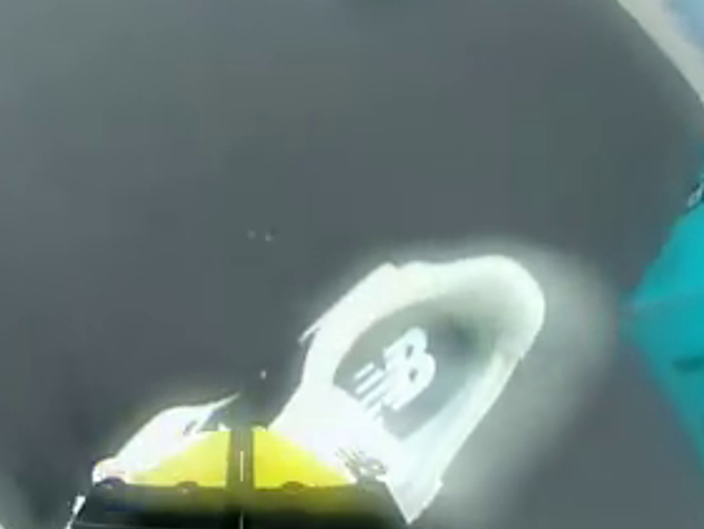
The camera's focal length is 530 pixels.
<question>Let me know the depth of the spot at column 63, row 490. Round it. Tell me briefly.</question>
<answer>The estimated depth of the spot at column 63, row 490 from the camera is 25 cm.</answer>
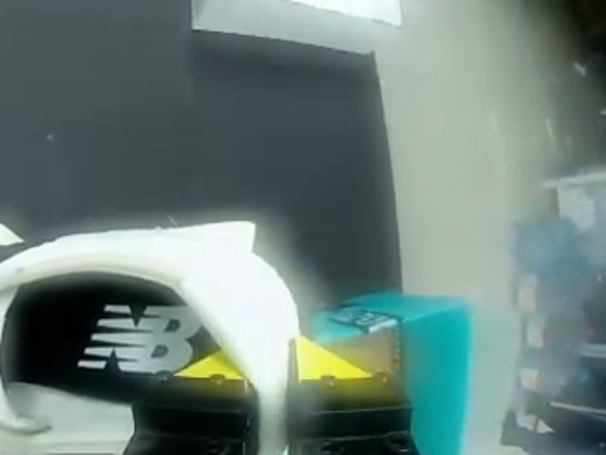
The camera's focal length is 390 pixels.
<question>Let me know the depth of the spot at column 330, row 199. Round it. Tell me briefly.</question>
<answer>The estimated depth of the spot at column 330, row 199 from the camera is 53 cm.</answer>
